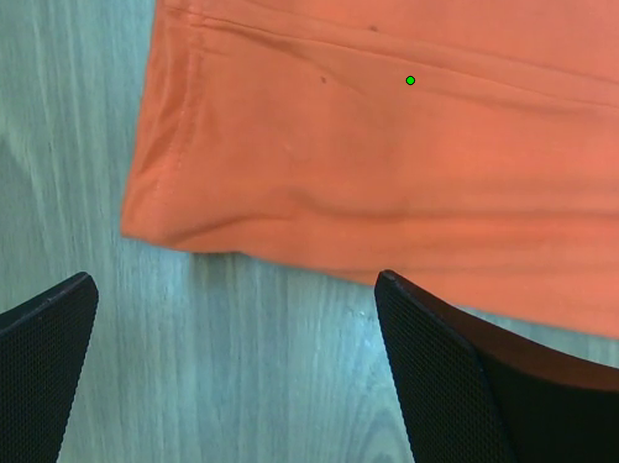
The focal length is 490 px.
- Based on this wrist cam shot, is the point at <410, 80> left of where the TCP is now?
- no
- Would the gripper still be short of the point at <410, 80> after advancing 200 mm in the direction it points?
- no
